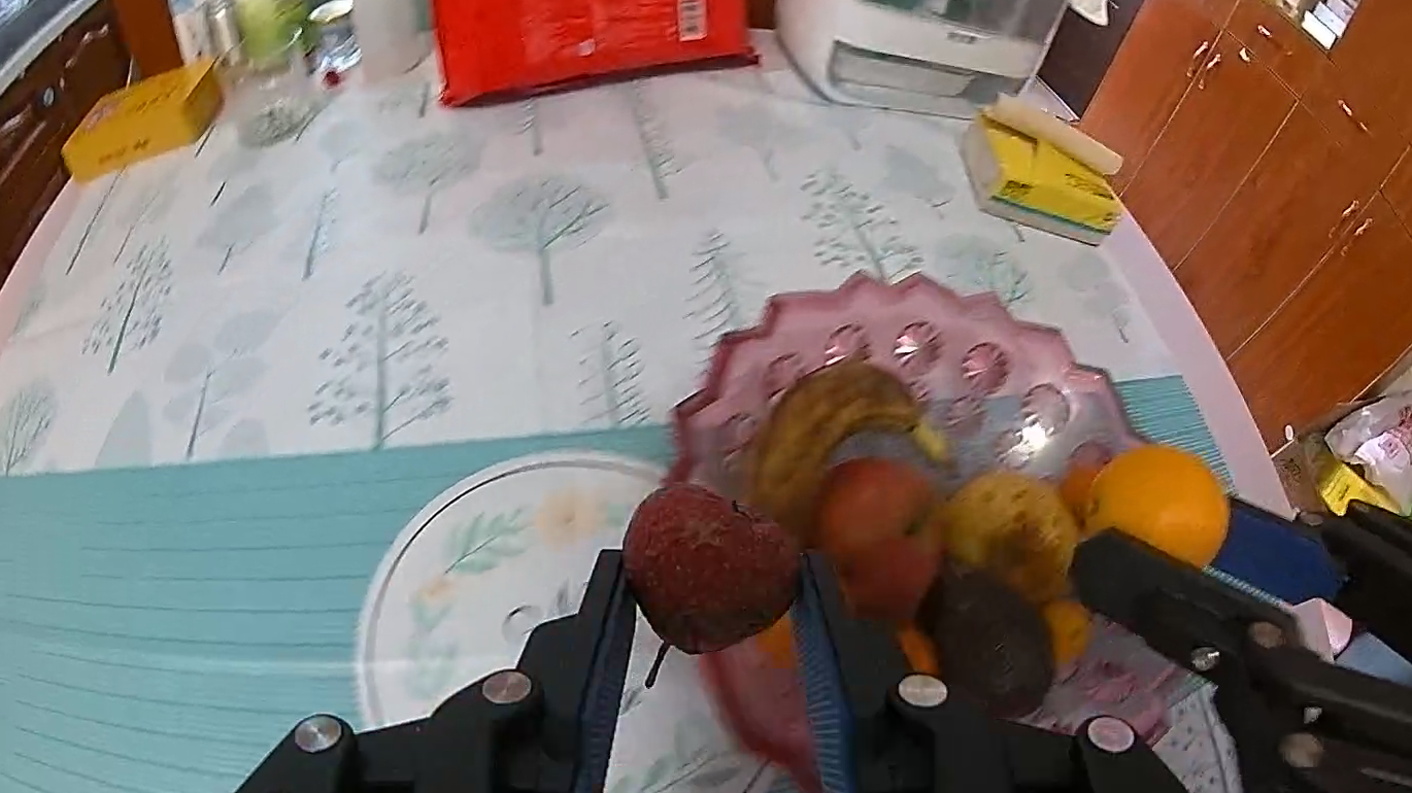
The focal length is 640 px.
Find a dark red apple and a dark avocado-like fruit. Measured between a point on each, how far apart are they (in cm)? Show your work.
Dark red apple: pixel (712, 573), depth ≈ 10.2 cm
Dark avocado-like fruit: pixel (990, 640), depth ≈ 22.2 cm
Gap in the image plane ≈ 13.0 cm
Depth gap = 22.2 - 10.2 = 12.0 cm
Total distance = √(gap in the image plane² + depth gap²) = √(13.0² + 12.0²) = 17.7 cm
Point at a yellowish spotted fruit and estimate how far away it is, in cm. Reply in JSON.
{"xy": [1011, 526], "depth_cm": 25.6}
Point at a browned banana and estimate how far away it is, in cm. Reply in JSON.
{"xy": [836, 423], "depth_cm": 27.1}
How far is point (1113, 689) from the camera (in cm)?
23.1
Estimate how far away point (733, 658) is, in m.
0.209
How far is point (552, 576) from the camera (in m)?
0.280
